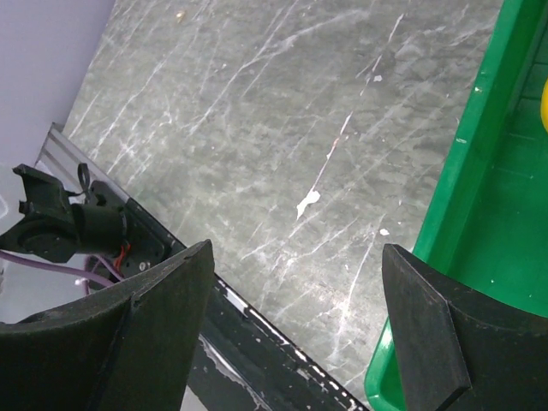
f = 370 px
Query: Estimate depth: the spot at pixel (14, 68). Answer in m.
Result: 0.611
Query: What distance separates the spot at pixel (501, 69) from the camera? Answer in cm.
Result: 22.4
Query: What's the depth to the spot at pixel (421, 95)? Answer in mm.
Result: 308
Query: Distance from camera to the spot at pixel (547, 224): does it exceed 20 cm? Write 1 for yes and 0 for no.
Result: 1
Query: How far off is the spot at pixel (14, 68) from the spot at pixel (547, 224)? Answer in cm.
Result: 73.2
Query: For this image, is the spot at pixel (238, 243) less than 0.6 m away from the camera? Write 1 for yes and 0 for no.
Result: 1
